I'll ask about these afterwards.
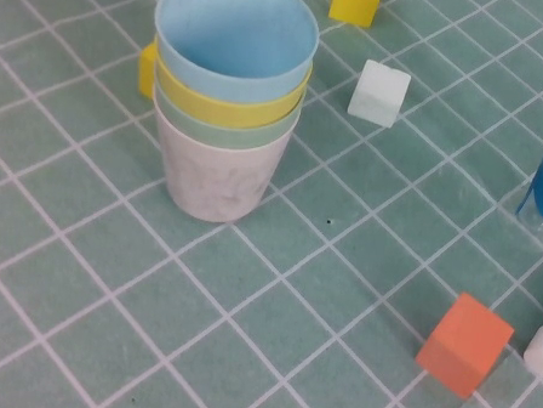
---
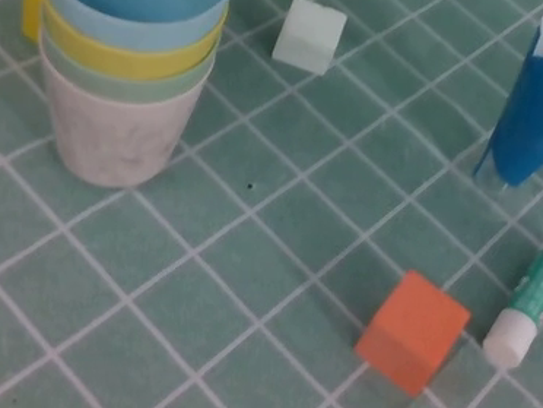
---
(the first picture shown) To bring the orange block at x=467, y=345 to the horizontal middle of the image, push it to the left.
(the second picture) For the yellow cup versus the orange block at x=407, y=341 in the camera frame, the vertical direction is up.
